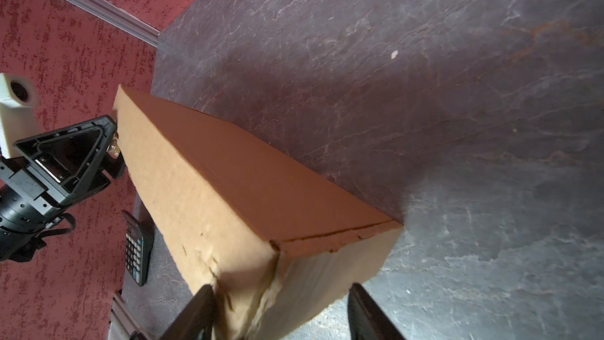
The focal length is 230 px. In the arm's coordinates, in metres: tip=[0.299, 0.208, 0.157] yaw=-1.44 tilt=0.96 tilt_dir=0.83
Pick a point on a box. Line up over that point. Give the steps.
Box: pixel (239, 196)
Spot straight below the gripper: (276, 296)
Offset right in the picture ≈ -0.016 m
Offset up in the picture ≈ 0.040 m
Picture right, in the arm's axes = (cos(yaw), sin(yaw)) = (cos(-1.44), sin(-1.44)) = (0.130, -0.991)
Picture up, in the arm's axes = (-sin(yaw), cos(yaw)) = (0.991, 0.130)
Move = offset right * picture right + offset up * picture up = -0.016 * (0.130, -0.991) + 0.040 * (0.991, 0.130) = (0.038, 0.021) m
Target = tip + move = (0.299, 0.208) + (0.038, 0.021) = (0.337, 0.229) m
Distance to move = sqrt(0.038^2 + 0.021^2) = 0.043 m
Lined up already (within 0.02 m)? 0.043 >= 0.02, so no
